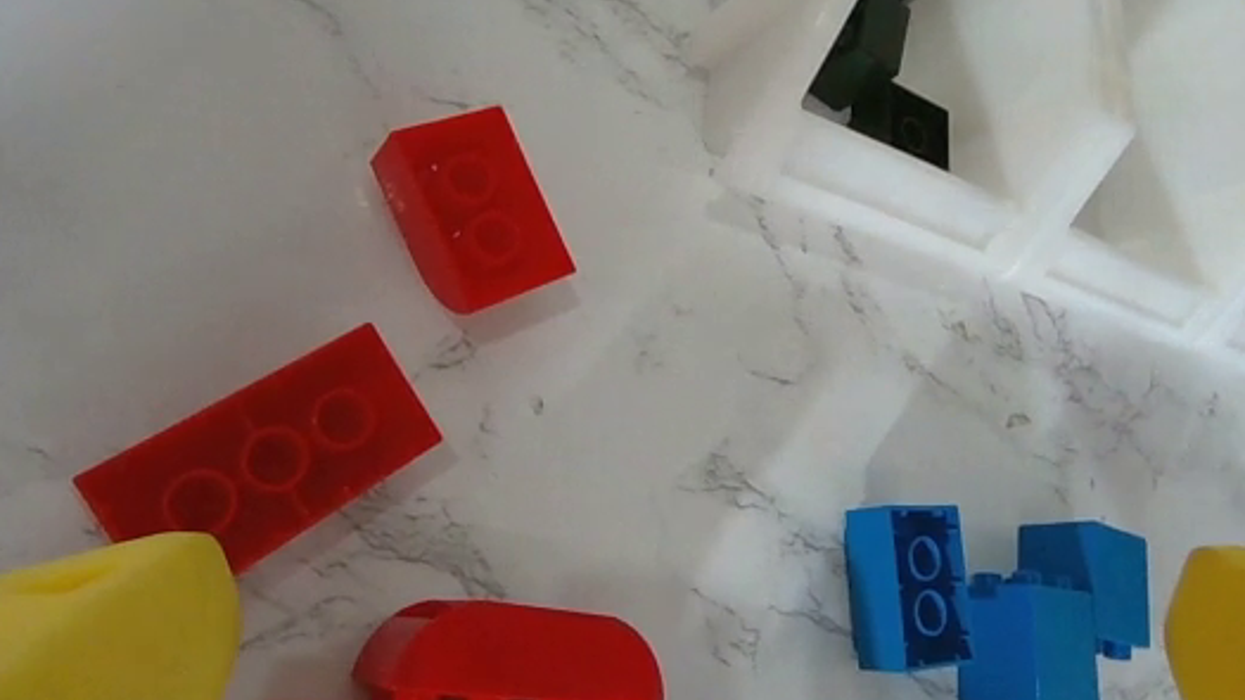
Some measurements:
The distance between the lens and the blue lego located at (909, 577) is 281 millimeters.
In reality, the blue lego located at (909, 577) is 38 millimeters wide.
